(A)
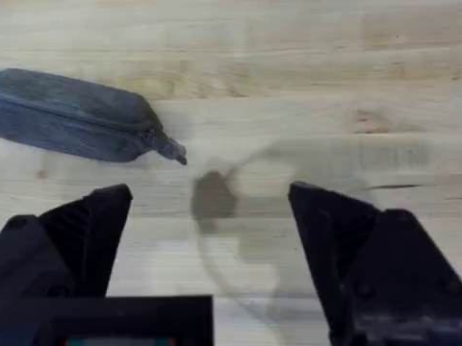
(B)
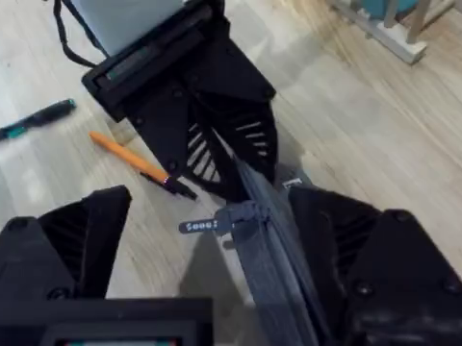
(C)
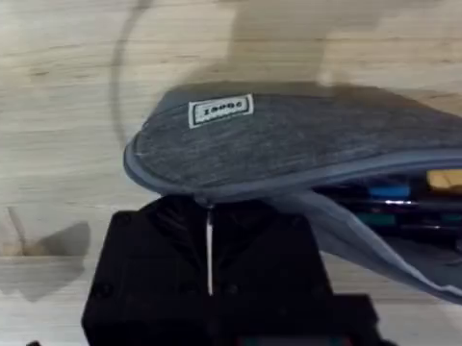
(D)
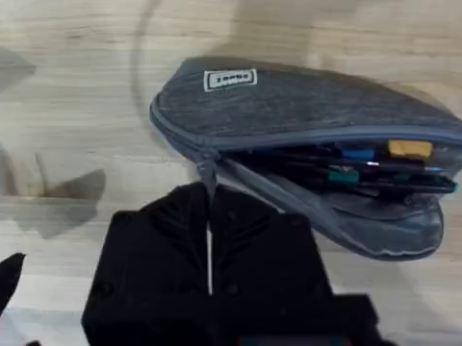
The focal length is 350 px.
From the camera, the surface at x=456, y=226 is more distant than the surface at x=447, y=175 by 5.9 centimeters.
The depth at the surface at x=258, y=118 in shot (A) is 39.8 centimeters.
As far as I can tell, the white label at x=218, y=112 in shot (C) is 21.1 centimeters from the camera.
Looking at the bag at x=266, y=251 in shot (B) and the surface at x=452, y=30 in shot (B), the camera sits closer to the bag at x=266, y=251 in shot (B).
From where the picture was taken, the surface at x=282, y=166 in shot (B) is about 30.5 centimeters away.
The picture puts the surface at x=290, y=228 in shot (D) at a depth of 13.5 centimeters.
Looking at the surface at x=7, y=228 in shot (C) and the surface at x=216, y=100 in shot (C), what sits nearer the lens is the surface at x=216, y=100 in shot (C).
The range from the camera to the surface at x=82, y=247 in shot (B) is 13.6 centimeters.
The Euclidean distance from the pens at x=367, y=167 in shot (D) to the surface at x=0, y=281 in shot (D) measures 25.5 centimeters.
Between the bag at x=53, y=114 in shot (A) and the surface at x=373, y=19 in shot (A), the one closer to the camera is the bag at x=53, y=114 in shot (A).
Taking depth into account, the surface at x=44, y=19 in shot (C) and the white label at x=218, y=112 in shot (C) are 13.3 centimeters apart.
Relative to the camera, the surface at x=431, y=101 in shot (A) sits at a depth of 38.9 centimeters.
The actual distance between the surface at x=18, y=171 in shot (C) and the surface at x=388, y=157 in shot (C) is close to 25.4 centimeters.
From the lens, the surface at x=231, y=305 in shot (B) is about 29.6 centimeters away.
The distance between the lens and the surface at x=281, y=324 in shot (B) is 24.1 centimeters.
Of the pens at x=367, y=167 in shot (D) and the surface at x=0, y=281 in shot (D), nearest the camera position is the surface at x=0, y=281 in shot (D).
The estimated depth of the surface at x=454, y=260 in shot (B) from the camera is 27.2 centimeters.
